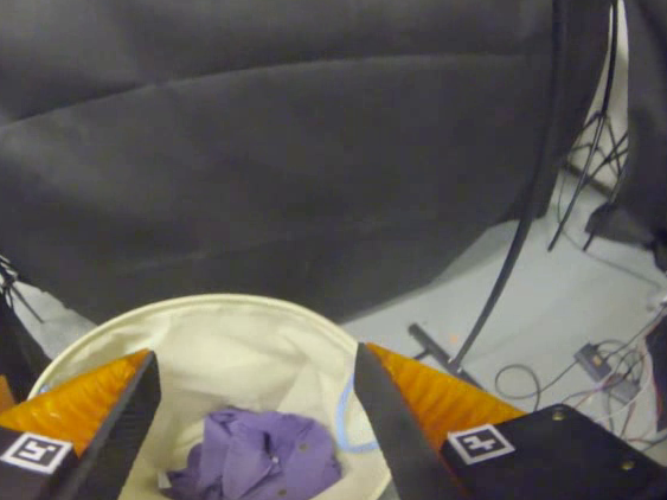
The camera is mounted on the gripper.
From the viewpoint of this photo, pixel (523, 403) is 80.0 cm away.
The grey floor at (533, 301) sits 98.7 cm from the camera.
Taking depth into account, pixel (213, 241) and the grey floor at (533, 301) are 88.5 cm apart.
The straight-line distance between pixel (155, 231) and pixel (523, 403) is 94.8 cm.
Measured from the camera, pixel (213, 241) is 65.7 cm away.
